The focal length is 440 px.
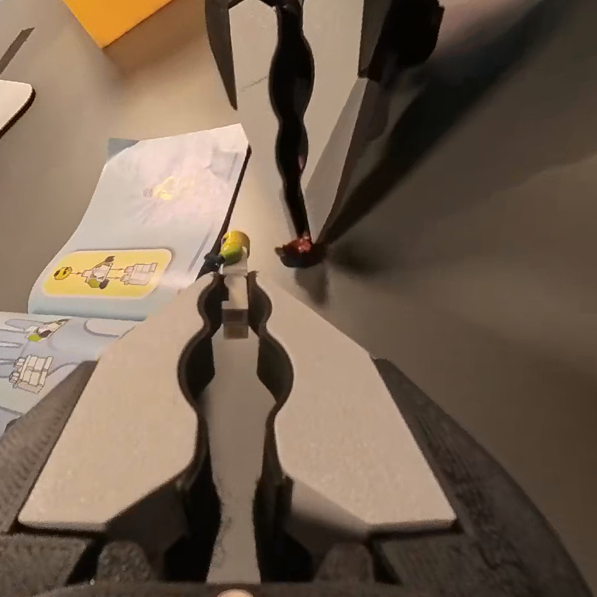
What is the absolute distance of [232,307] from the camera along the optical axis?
0.129 meters

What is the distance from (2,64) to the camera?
44.7cm

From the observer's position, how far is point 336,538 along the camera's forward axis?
0.066 m

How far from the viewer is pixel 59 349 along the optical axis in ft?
0.521

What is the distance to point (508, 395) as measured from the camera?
0.490ft

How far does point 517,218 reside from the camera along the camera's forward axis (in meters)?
0.183

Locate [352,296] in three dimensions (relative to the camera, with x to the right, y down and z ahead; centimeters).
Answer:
(2.0, 0.0, 18.3)

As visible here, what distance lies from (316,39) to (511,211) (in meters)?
0.100

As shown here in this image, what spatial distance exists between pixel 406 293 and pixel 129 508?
0.138 metres

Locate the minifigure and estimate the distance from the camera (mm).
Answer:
[235, 252], 140 mm

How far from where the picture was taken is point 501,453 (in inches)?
5.55

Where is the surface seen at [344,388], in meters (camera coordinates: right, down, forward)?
(0.008, 0.019, 0.090)

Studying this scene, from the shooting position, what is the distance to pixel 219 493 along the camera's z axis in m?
0.153

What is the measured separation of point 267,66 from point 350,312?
107 mm
